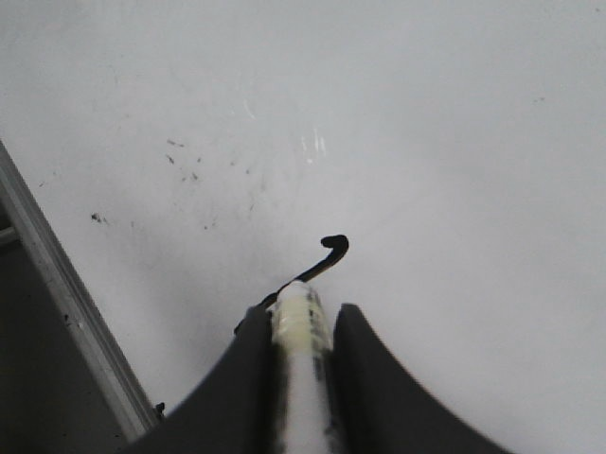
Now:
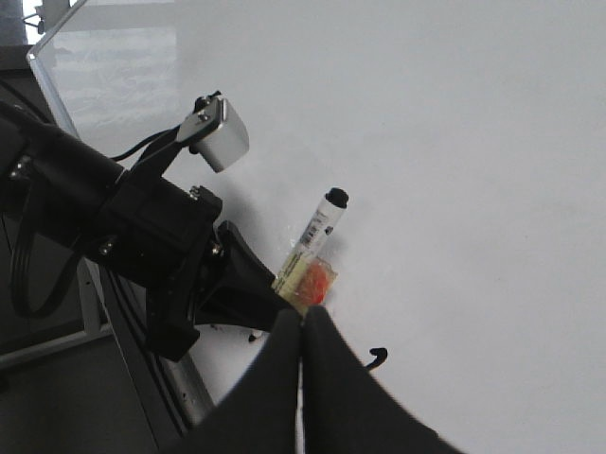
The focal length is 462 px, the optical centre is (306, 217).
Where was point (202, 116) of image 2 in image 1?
moved
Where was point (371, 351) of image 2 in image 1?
[323, 241]
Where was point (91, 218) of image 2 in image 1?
moved
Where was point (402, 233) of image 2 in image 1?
[370, 40]
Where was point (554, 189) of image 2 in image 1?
out of view
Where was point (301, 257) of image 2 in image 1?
moved
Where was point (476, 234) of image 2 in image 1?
[499, 25]
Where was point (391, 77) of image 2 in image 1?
out of view
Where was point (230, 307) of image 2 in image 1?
moved
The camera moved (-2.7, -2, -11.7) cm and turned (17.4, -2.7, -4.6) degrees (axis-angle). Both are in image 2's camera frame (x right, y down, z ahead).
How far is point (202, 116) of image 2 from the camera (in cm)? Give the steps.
Same point in image 1: it moved, so can't triangulate
Depth by eye ~ 25.5 cm
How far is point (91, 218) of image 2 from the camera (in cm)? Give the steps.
Same point in image 1: it moved, so can't triangulate
Depth by eye ~ 25.5 cm
